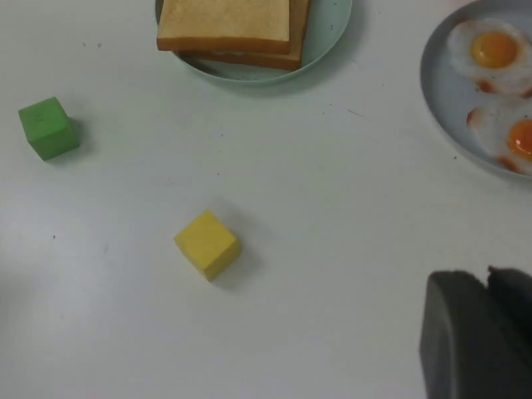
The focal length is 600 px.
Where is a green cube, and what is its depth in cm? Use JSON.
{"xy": [52, 138], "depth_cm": 50.7}
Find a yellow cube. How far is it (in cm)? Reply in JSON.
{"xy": [211, 247], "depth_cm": 44.9}
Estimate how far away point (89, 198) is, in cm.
51.2
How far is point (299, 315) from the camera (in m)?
0.458
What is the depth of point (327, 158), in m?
0.513
